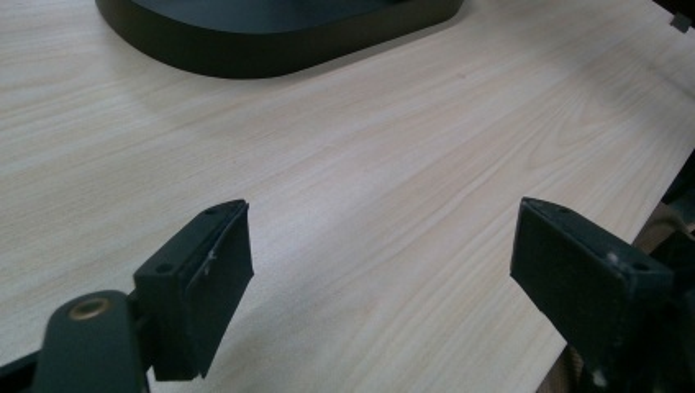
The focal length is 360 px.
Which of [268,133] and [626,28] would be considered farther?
[626,28]

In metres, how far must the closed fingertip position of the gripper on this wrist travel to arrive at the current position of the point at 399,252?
0.060

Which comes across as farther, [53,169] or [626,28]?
[626,28]

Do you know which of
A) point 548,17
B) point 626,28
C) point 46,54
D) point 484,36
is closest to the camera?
point 46,54

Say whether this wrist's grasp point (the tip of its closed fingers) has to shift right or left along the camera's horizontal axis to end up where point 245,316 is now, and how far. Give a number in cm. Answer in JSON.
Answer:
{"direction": "left", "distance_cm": 4.9}

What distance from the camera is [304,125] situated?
19.2 centimetres

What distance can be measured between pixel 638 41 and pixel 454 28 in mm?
233

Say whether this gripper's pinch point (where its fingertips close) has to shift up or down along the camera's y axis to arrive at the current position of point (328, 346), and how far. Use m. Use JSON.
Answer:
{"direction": "down", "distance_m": 0.051}

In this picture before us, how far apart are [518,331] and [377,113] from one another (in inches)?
5.36

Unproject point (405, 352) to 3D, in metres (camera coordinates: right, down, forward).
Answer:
(0.024, 0.064, 0.146)

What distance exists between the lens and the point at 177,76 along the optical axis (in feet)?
0.614

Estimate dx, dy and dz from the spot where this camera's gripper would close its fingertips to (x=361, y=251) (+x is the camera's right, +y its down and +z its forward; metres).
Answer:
(-0.003, 0.018, 0.050)

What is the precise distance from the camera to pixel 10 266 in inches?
4.96

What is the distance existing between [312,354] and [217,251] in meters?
0.078

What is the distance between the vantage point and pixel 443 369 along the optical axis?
0.480 feet

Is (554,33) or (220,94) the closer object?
(220,94)

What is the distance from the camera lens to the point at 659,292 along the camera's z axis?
0.060 metres

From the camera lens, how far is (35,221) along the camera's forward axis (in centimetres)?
13.5

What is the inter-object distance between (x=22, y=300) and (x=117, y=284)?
0.028 meters

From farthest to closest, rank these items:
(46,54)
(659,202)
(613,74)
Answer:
1. (613,74)
2. (659,202)
3. (46,54)

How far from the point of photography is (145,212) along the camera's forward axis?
0.147m

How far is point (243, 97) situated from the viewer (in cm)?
19.1

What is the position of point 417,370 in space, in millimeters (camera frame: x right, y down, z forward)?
(28, 70, 143)

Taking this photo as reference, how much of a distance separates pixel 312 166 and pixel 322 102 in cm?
4.6

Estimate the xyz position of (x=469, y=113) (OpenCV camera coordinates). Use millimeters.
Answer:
(80, -55, 233)

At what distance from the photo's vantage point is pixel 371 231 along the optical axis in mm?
170

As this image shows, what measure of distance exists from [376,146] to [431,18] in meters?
0.137
